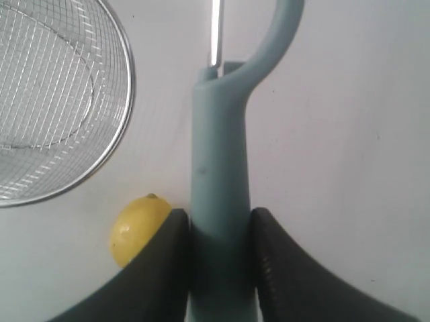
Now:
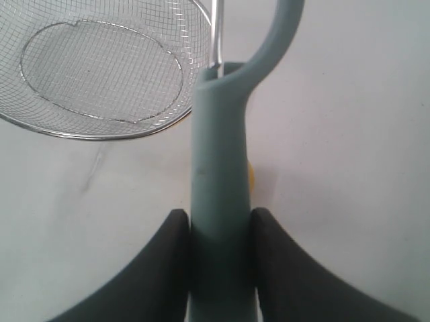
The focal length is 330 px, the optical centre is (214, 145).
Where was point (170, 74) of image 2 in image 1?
[76, 81]
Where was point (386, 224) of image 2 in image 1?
hidden
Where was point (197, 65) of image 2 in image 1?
[112, 77]
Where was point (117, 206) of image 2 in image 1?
[18, 255]
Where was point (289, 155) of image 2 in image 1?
hidden
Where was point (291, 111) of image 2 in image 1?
hidden
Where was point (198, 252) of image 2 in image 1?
on the gripper
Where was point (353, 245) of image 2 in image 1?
hidden
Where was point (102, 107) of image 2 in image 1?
out of view
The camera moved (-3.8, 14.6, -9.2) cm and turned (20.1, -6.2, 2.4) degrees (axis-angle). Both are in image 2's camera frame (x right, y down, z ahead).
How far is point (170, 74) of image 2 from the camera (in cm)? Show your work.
In image 1: (76, 81)
Lens distortion: small
With the camera's turn undone = (76, 81) rotated by (-20.1, 6.2, -2.4) degrees = (117, 203)
Disparity in y = 203 - 74 = 129 px
Pixels from centre = 203 - 145 = 58 px
Depth = (focal length * move down - pixels from centre * move ahead) / disparity = (330 * 14.6 - 58 * (-9.2)) / 129 = (4818 - (-533.6)) / 129 = 5351.6 / 129 = 41.5 cm
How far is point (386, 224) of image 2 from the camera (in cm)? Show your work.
In image 1: hidden, so can't triangulate
Estimated depth ~ 34.3 cm
